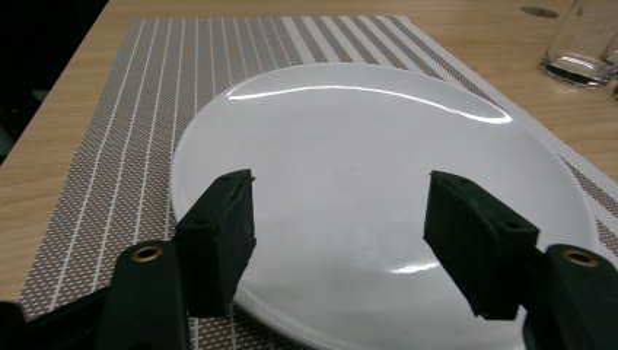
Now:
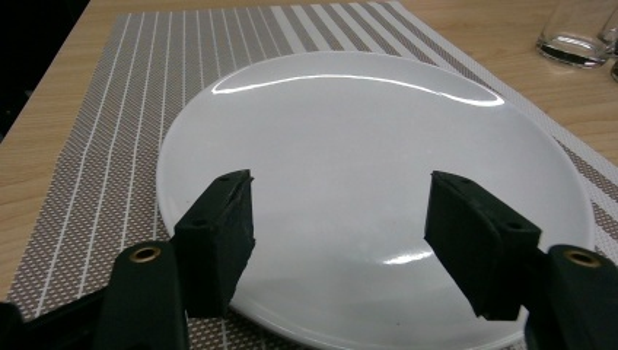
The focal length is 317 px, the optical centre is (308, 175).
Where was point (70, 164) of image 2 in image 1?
[84, 164]
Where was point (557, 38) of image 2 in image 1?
[561, 58]
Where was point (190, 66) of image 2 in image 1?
[202, 72]
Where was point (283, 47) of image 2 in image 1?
[293, 57]
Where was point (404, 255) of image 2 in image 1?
[411, 265]
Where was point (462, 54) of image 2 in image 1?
[468, 70]
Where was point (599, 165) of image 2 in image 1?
[602, 183]
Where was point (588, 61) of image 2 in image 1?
[591, 82]
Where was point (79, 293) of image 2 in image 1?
[91, 291]
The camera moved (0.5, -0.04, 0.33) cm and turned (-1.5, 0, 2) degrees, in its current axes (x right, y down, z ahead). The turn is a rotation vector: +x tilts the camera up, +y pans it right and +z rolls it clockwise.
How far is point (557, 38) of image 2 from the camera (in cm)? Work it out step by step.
Match in image 1: (561, 58)
Lens distortion: small
Without the rotation = (561, 58) rotated by (1.5, 0, -2) degrees = (559, 40)
Parallax in x = 559 - 557 = 2 px, too small to triangulate
Depth: about 27.5 cm
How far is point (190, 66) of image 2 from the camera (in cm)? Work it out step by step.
Match in image 1: (202, 72)
Lens distortion: small
Without the rotation = (202, 72) rotated by (1.5, 0, -2) degrees = (197, 67)
Parallax in x = 197 - 190 = 7 px, too small to triangulate
Depth: about 24.4 cm
